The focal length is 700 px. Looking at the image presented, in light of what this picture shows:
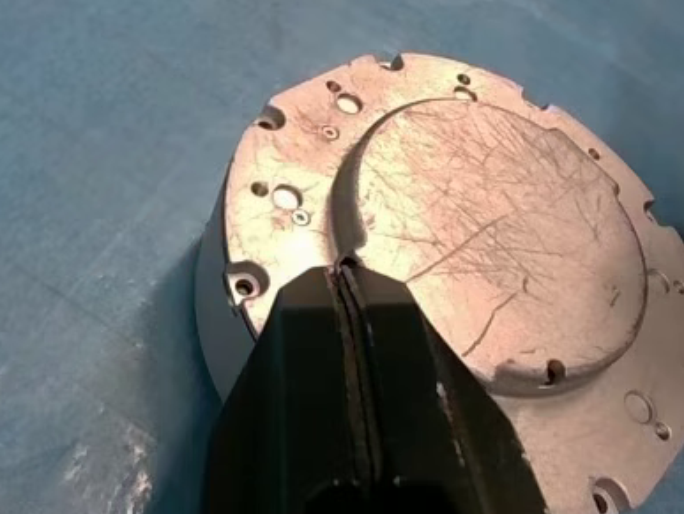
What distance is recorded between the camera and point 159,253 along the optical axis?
0.142 m

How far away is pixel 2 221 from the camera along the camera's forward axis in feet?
0.427

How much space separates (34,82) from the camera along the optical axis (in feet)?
0.485

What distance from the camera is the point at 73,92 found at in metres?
0.151

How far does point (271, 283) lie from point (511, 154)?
2.16 inches

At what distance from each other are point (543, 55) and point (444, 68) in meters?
0.108

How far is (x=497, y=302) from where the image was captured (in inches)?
4.50

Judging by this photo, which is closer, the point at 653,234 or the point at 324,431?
the point at 324,431

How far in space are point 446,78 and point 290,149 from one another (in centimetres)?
4.3

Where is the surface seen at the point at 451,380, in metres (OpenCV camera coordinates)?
(0.011, 0.013, 0.076)

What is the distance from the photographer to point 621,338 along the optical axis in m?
0.121

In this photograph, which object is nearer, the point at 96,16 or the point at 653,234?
the point at 653,234

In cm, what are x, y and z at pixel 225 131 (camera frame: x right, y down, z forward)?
(-2.8, -3.0, 16.5)

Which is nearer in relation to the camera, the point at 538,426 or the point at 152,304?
the point at 538,426

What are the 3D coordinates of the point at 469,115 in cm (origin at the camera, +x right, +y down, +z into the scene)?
(2.4, -2.7, 13.5)

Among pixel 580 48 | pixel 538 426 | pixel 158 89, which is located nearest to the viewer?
pixel 538 426

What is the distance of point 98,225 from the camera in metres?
0.139

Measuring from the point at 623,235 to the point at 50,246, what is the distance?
0.357 feet

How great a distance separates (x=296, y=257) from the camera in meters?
0.112

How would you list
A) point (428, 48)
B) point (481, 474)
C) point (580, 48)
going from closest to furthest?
point (481, 474) < point (428, 48) < point (580, 48)

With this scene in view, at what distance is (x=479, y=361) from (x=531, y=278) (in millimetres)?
20

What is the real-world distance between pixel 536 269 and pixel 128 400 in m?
0.075

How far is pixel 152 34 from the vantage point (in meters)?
0.169
